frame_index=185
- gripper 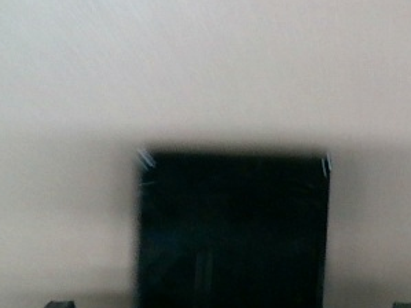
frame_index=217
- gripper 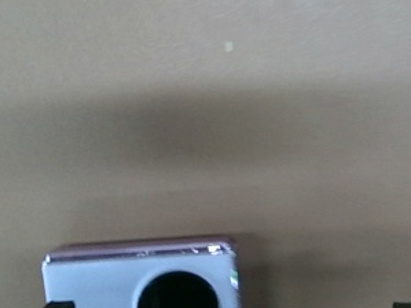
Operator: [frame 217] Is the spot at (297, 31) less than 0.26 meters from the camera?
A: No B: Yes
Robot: B
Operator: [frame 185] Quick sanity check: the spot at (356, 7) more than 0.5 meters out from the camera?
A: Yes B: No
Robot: B
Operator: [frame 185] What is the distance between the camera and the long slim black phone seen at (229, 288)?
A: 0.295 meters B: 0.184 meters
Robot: B
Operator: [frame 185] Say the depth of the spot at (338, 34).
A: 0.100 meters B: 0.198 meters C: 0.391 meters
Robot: B
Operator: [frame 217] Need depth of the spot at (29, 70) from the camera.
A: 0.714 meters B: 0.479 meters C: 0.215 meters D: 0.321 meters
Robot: C
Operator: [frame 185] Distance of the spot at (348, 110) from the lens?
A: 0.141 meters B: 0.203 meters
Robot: B
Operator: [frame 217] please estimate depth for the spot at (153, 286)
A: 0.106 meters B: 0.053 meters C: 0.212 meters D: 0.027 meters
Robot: C
